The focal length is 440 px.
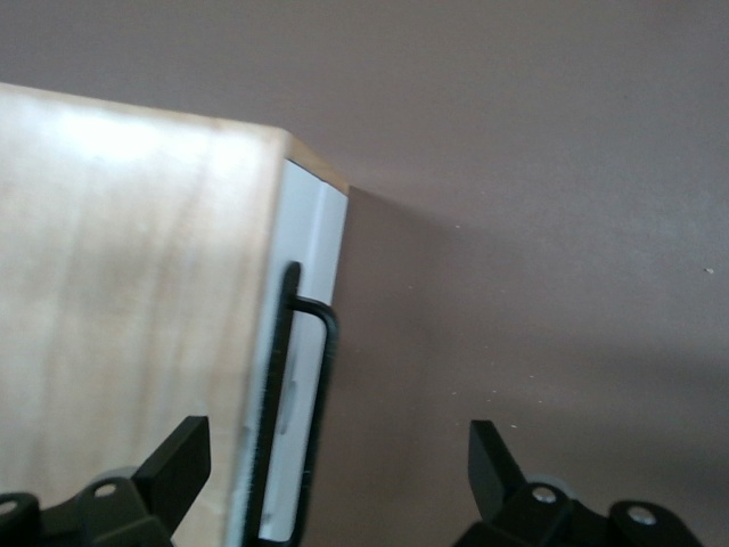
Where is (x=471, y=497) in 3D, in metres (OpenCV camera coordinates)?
(0.097, 0.206, 0.414)

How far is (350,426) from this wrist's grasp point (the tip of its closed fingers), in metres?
0.271

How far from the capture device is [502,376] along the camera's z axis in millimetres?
404

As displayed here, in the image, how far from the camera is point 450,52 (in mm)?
391

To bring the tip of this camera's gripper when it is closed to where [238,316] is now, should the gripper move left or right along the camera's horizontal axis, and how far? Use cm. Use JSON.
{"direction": "left", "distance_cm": 5.1}

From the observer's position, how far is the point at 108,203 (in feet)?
0.694

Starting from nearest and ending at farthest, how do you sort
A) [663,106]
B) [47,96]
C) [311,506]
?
[47,96] < [663,106] < [311,506]

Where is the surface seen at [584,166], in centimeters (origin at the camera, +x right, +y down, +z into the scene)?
(19.0, -9.8, 38.5)

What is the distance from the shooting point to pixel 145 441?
0.219 m

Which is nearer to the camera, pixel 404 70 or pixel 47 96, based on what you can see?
pixel 47 96

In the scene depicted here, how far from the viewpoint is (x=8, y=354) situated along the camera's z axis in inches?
8.79

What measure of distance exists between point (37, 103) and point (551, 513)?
0.886 feet

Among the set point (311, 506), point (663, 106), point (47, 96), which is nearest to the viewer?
point (47, 96)

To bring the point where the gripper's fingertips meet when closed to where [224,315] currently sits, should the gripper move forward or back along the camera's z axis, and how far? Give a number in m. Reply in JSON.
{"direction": "forward", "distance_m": 0.045}

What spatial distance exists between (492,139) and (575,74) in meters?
0.089

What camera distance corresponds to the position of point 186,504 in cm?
13.2

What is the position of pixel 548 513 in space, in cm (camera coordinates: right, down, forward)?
(4.1, 5.3, 9.9)

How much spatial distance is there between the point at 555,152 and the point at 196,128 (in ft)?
1.010

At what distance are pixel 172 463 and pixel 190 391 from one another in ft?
0.318

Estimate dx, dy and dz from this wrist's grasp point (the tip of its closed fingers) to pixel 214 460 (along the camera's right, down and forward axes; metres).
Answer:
(-0.065, 0.027, 0.051)

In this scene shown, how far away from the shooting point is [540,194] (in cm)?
39.1

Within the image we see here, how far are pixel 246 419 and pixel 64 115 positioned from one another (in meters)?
0.172

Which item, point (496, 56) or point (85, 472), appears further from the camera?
point (496, 56)

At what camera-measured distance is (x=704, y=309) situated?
0.381 m

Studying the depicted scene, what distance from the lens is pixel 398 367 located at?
414mm

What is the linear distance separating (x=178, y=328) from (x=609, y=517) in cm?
18.7

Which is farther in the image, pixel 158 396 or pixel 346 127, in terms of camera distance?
pixel 346 127
